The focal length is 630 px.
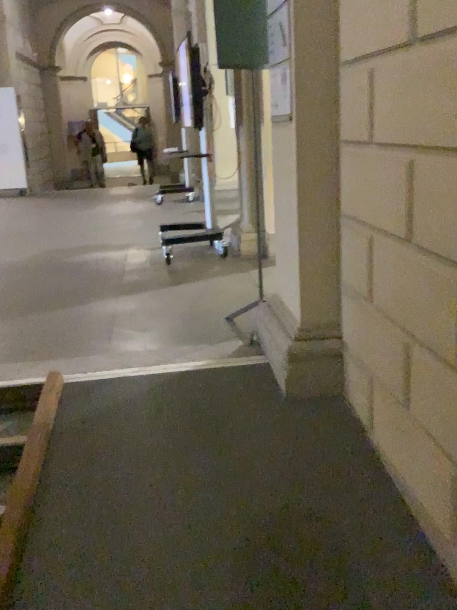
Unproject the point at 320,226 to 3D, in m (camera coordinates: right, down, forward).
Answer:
(0.38, -0.32, 2.59)

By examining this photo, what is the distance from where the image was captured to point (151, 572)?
1.89m

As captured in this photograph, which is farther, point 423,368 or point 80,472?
point 80,472

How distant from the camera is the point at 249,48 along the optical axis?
3261 millimetres

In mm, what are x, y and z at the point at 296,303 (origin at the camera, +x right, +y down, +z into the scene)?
(295, -7, 2751)

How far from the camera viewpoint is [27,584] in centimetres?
187

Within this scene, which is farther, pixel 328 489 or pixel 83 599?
pixel 328 489

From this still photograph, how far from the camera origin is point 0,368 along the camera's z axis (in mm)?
3270

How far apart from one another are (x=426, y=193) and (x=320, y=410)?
48.6 inches

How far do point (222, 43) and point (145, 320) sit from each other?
1659 millimetres

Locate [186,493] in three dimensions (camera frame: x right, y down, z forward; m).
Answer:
(-0.14, 0.64, 2.22)

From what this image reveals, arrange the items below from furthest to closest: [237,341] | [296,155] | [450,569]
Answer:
1. [237,341]
2. [296,155]
3. [450,569]

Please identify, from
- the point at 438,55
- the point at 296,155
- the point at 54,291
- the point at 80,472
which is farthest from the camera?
the point at 54,291

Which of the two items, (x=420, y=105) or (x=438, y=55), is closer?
(x=438, y=55)

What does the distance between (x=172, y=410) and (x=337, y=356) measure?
749 millimetres

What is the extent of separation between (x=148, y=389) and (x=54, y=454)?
1.97 feet

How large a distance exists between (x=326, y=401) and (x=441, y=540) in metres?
0.94

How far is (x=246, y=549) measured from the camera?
1960 millimetres

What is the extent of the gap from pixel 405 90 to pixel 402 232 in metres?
0.42

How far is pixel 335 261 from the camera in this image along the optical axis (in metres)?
2.65

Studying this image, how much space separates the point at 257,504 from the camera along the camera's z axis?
7.04 feet

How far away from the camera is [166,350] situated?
11.0 ft

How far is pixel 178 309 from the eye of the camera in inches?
159
